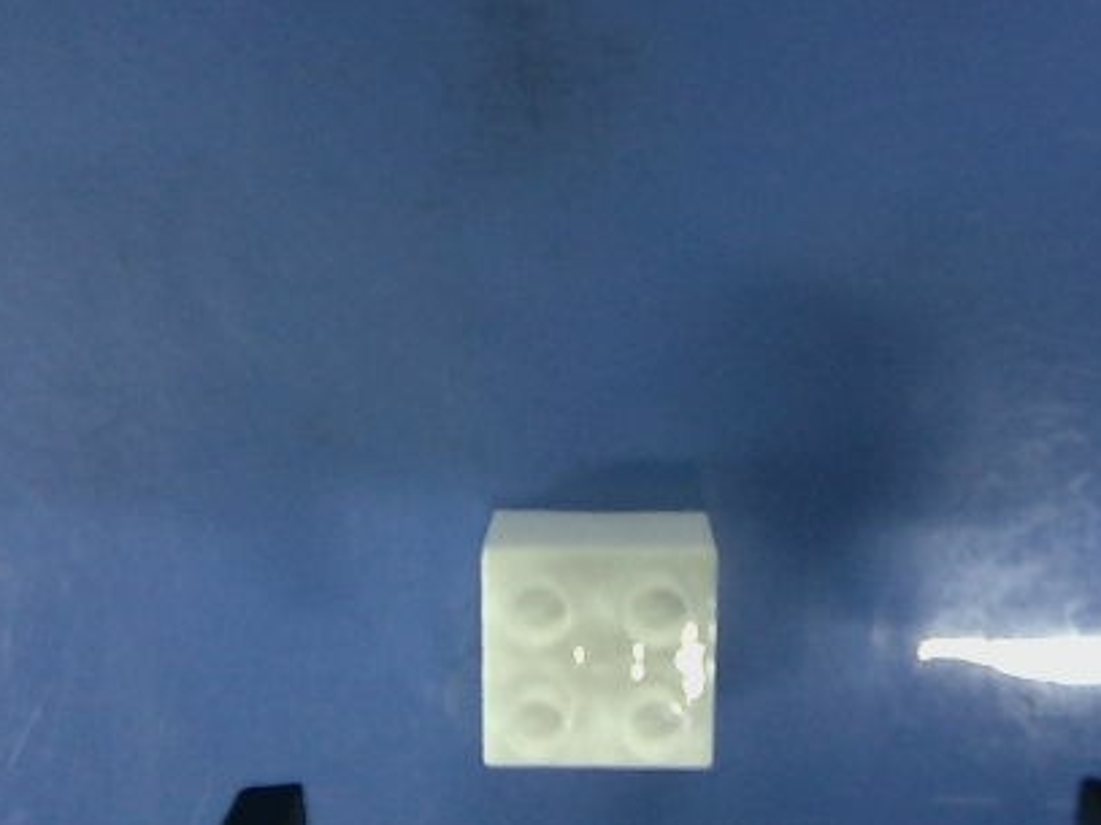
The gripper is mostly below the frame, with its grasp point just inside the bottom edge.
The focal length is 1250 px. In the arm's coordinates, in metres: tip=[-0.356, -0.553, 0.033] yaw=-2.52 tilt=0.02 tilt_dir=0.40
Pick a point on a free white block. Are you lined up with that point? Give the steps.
Free white block: at (601, 601)
Where the gripper would land: (690, 737)
Offset right in the picture: about -0.013 m
Offset up in the picture: about 0.020 m
Picture right, in the arm's axes = (cos(yaw), sin(yaw)) = (cos(-2.52), sin(-2.52)) = (-0.813, -0.582)
Picture up, in the arm's axes = (-sin(yaw), cos(yaw)) = (0.582, -0.813)
Move = offset right * picture right + offset up * picture up = -0.013 * (-0.813, -0.582) + 0.020 * (0.582, -0.813) = (0.022, -0.009) m
Goal = tip + move = (-0.356, -0.553) + (0.022, -0.009) = (-0.334, -0.562) m
Length of the move = sqrt(0.022^2 + (-0.009)^2) = 0.024 m
Lined up (within 0.02 m)? 0.024 >= 0.02, so no
